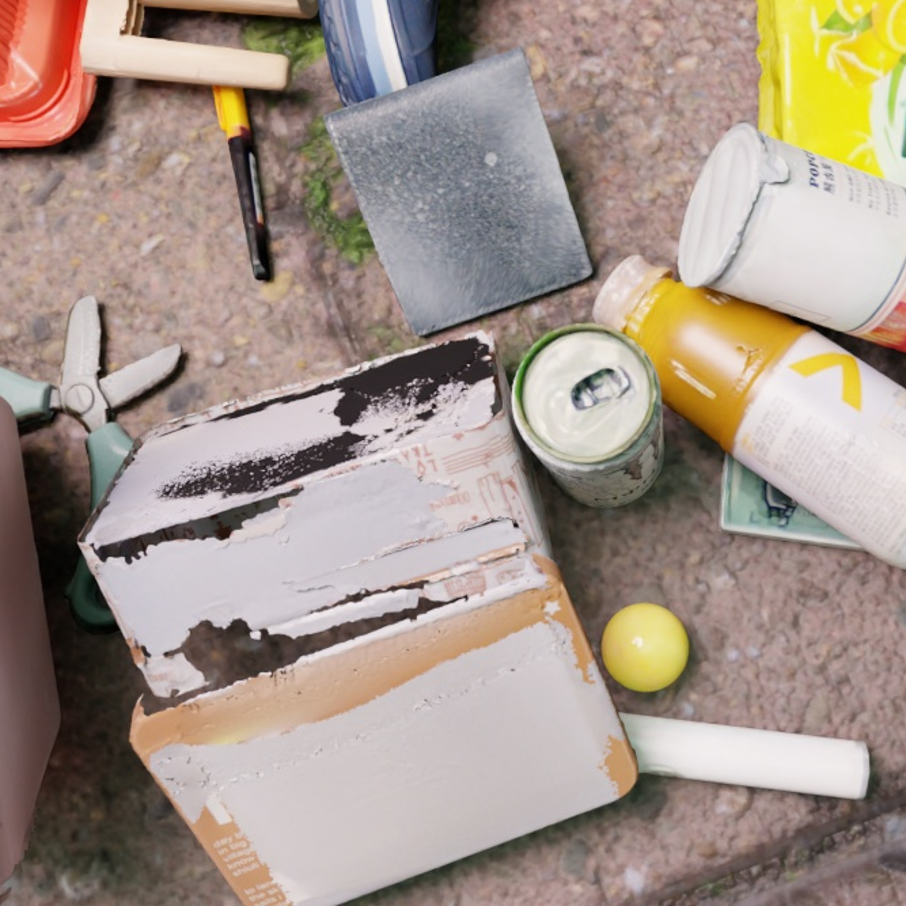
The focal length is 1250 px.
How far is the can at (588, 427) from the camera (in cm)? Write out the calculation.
Opposite edges: (587, 323), (588, 506)
Physical span ≈ 7.9 cm
Apparent span = √((588 - 587)² + (506 - 323)²) = 183 px
Depth = focal length · physical span / apparent span = 1250 · 7.9 / 183 = 54.0 cm
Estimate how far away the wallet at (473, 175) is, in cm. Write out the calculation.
Opposite edges: (424, 80), (504, 309)
Physical span ≈ 11.5 cm
Apparent span = √((504 - 424)² + (309 - 80)²) = 243 px
Depth = focal length · physical span / apparent span = 1250 · 11.5 / 243 = 59.2 cm
